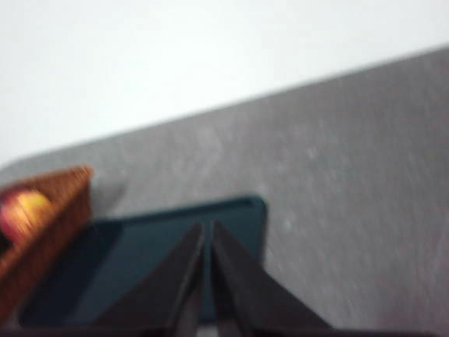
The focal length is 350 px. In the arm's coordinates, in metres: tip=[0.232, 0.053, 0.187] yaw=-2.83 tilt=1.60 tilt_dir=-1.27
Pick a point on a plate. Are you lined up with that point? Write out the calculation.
Plate: pixel (144, 251)
Where the gripper would land, going straight down: below the image
Error right in the image ≈ -0.134 m
Error up in the image ≈ 0.239 m
Image right, in the arm's axes = (cos(yaw), sin(yaw)) = (cos(-2.83), sin(-2.83)) = (-0.952, -0.307)
Image up, in the arm's axes = (-sin(yaw), cos(yaw)) = (0.307, -0.952)
Move = error right × image right + error up × image up = -0.134 × (-0.952, -0.307) + 0.239 × (0.307, -0.952) = (0.201, -0.186) m
Goal = tip + move = (0.232, 0.053) + (0.201, -0.186) = (0.433, -0.133) m
Distance to move = √(0.201² + (-0.186)²) = 0.274 m
Lined up (within 0.02 m)? 0.274 ≥ 0.02, so no
